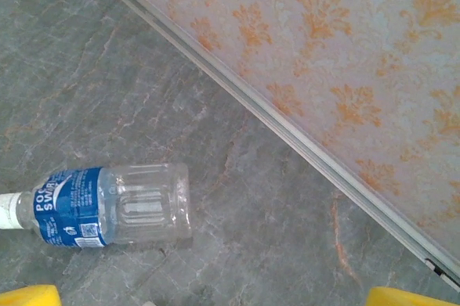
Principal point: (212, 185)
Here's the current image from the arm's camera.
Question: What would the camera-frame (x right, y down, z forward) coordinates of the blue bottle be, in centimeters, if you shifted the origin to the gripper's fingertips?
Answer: (-8.2, -1.9, 14.7)

